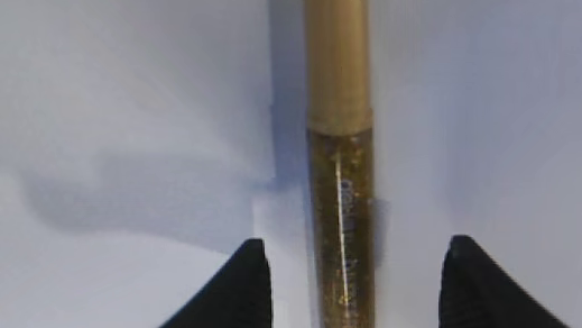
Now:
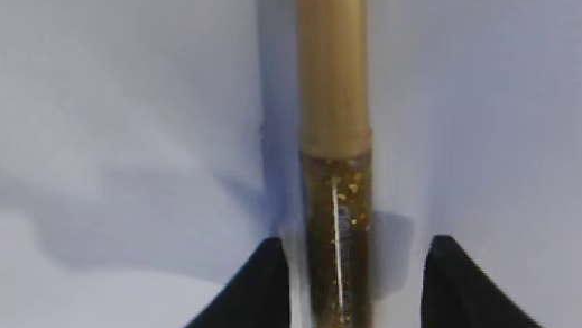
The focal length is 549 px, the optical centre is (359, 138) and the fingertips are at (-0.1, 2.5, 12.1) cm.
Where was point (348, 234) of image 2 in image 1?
[351, 206]
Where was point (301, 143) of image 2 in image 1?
[307, 122]
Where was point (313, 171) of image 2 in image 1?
[319, 146]
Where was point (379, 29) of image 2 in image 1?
[382, 17]
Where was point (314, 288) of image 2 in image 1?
[319, 256]
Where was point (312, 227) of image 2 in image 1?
[317, 200]
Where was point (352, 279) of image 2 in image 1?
[355, 249]
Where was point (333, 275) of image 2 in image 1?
[337, 246]
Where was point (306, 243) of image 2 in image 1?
[312, 215]
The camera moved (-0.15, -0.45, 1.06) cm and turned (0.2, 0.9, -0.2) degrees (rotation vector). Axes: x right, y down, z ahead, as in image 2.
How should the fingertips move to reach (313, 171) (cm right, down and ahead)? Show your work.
Match in image 1: (319, 146)
Lens distortion: small
With the camera's turn undone = (319, 146) rotated by (-0.2, -0.9, 0.2) degrees = (310, 148)
Shift in y = 148 - 171 = -23 px
Pixels from centre = 148 - 138 = 10 px
Depth = (focal length * move down - pixels from centre * move ahead) / shift = (549 * (-0.45) - 10 * 1.06) / (-23) = (-247.05 - 10.6) / (-23) = -257.65 / (-23) = 11.2 cm
Right of the camera = (x - centre x) * depth / focal length = (313 - 359) * 11.2 / 549 = -0.9 cm
Down from the camera = (y - centre y) * depth / focal length = (171 - 138) * 11.2 / 549 = 0.7 cm
Offset = (right, down, depth) - fingertips = (-0.9, 0.7, 11.2) - (-0.1, 2.5, 12.1) = (-0.8, -1.8, -0.9) cm
Would the fingertips close on that exact spot? no
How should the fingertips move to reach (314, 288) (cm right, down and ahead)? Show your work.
Match in image 1: (319, 256)
Lens distortion: small
With the camera's turn undone = (319, 256) rotated by (-0.2, -0.9, 0.2) degrees = (310, 258)
Shift in y = 258 - 288 = -30 px
Pixels from centre = 258 - 138 = 120 px
Depth = (focal length * move down - pixels from centre * move ahead) / shift = (549 * (-0.45) - 120 * 1.06) / (-30) = (-247.05 - 127.2) / (-30) = -374.25 / (-30) = 12.5 cm
Right of the camera = (x - centre x) * depth / focal length = (314 - 359) * 12.5 / 549 = -1.0 cm
Down from the camera = (y - centre y) * depth / focal length = (288 - 138) * 12.5 / 549 = 3.4 cm
Offset = (right, down, depth) - fingertips = (-1.0, 3.4, 12.5) - (-0.1, 2.5, 12.1) = (-0.9, 0.9, 0.4) cm
Would the fingertips close on that exact spot? yes
